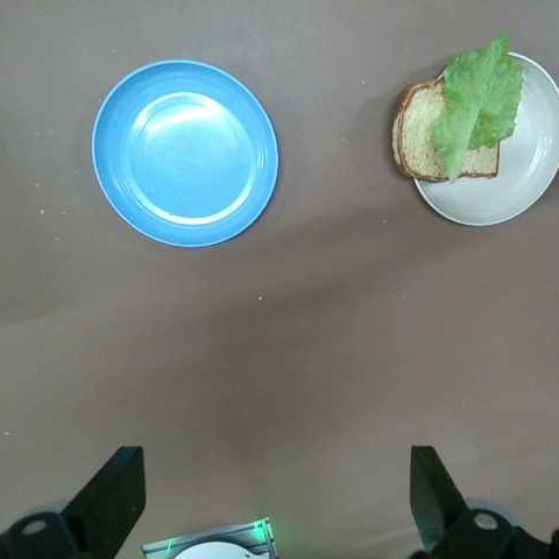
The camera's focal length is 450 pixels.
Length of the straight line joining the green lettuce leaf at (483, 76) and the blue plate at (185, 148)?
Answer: 333 mm
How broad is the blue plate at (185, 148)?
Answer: 199 mm
